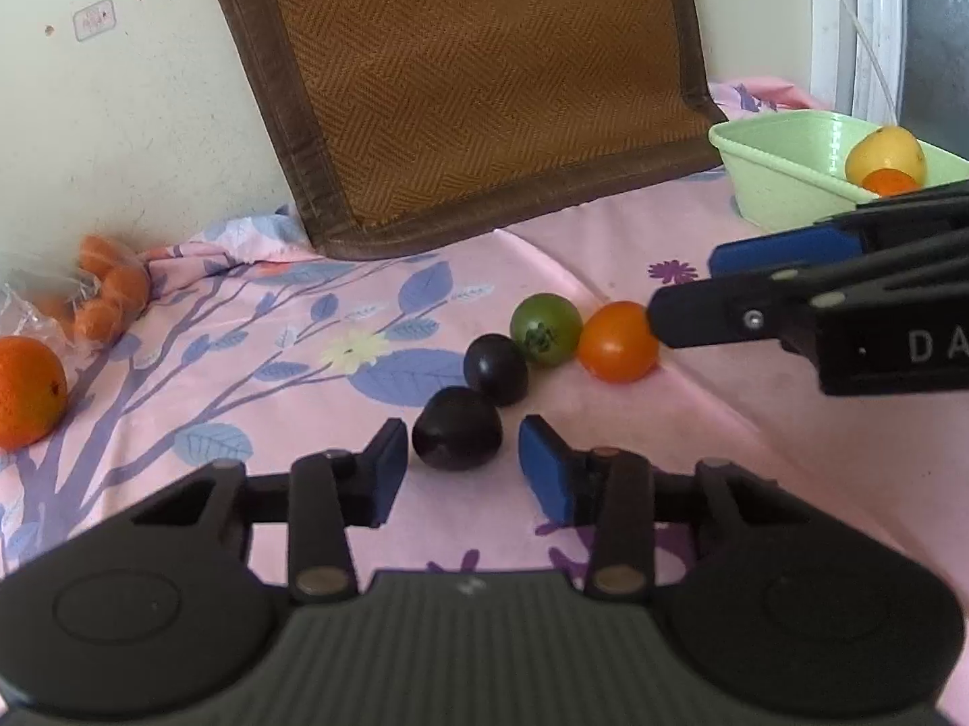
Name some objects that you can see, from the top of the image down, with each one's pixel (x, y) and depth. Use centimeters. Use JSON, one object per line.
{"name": "orange fruit", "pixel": [884, 182], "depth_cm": 17.5}
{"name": "orange fruit", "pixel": [98, 255], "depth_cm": 28.7}
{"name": "orange fruit", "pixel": [127, 286], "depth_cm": 29.8}
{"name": "orange fruit", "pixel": [98, 319], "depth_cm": 26.5}
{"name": "green cherry tomato", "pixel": [547, 327], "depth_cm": 18.3}
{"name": "orange cherry tomato", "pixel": [617, 344], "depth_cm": 17.1}

